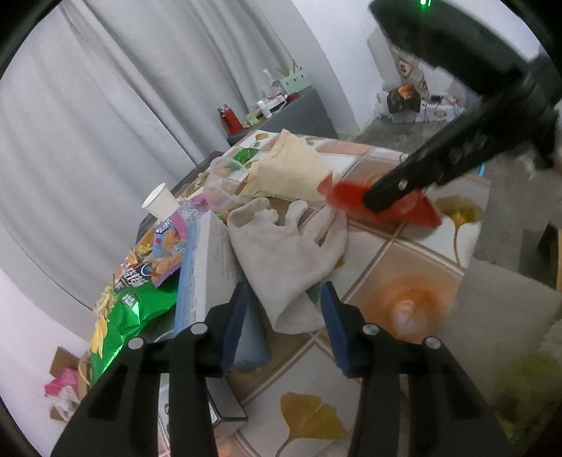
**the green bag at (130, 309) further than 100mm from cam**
yes

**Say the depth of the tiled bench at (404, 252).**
140mm

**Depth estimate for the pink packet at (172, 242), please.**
300mm

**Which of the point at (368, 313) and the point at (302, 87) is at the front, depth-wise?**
the point at (368, 313)

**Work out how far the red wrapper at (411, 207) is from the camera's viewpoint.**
134mm

